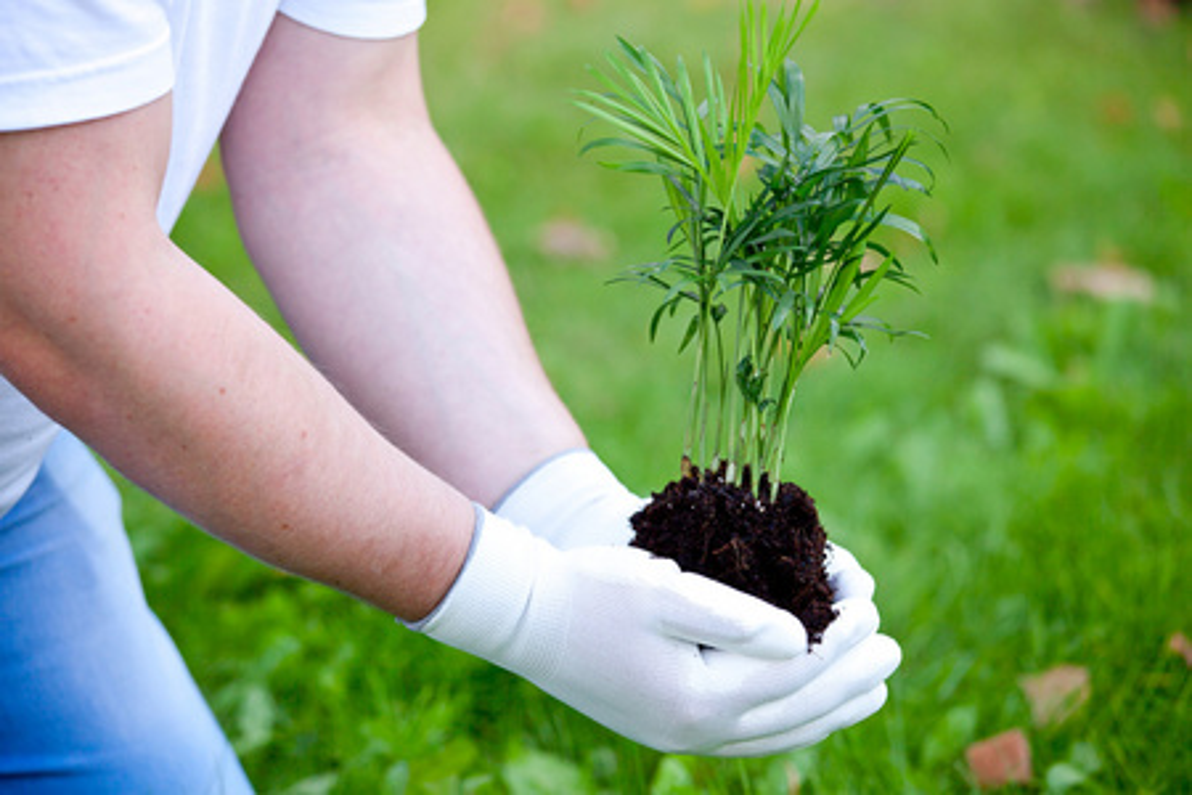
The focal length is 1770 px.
* **the glove cuff @ (496, 594) grip opening:** 6.2 centimeters
* **foreground pick, the brown leaf on grass @ (1105, 282) vs the white gardening glove @ (658, 647):** The white gardening glove
* **longest side of the brown leaf on grass @ (1105, 282):** 9.8 centimeters
